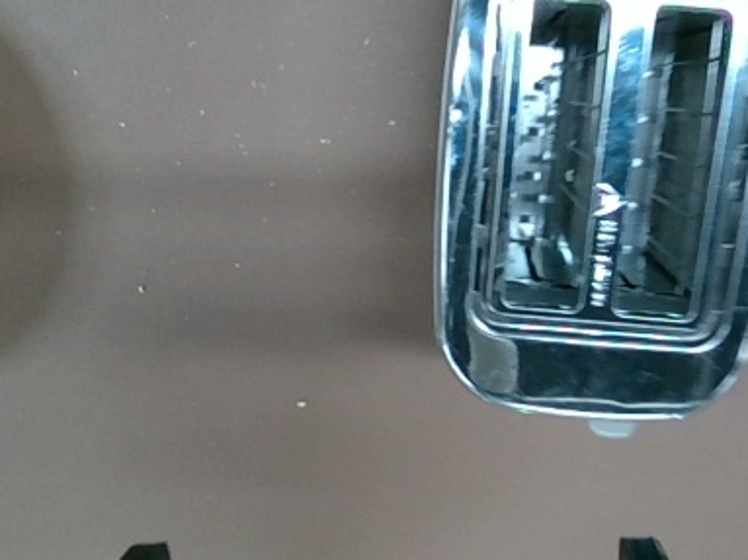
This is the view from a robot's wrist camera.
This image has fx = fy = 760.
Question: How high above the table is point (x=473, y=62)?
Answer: 181 millimetres

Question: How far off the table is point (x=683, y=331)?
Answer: 179 millimetres

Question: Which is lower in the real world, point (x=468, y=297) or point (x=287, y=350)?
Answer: point (x=287, y=350)

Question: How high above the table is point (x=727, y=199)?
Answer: 175 millimetres

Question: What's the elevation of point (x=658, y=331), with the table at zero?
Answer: 179 millimetres

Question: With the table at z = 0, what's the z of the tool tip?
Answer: 374 millimetres

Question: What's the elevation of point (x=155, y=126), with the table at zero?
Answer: 0 millimetres

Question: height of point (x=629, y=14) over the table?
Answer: 181 millimetres

